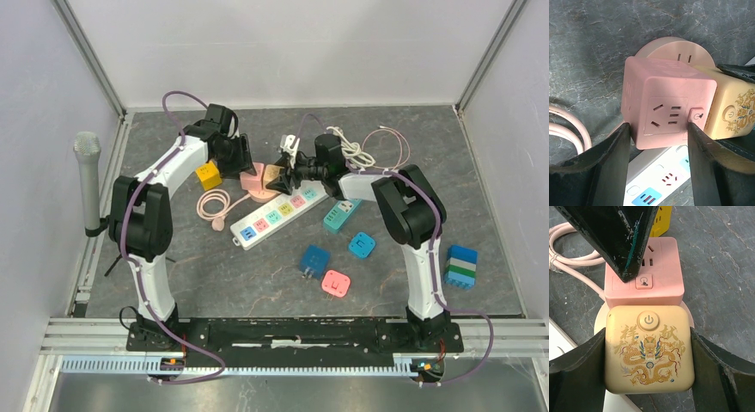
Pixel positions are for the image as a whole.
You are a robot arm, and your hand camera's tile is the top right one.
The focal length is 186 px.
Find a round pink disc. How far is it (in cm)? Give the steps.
Position in the image: (677, 49)
Edge pixels: (645, 45), (710, 55)
Size in the image = √((710 − 645)² + (55 − 45)²) = 66 px
True size ≈ 7.0 cm
Distance = focal length × true size / size in the image = 186 × 7.0 / 66 = 19.7 cm
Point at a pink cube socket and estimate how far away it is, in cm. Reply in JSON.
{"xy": [667, 107], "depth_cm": 13.3}
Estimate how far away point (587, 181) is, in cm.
5.6
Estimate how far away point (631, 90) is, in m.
0.144
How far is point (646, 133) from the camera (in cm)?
13.5
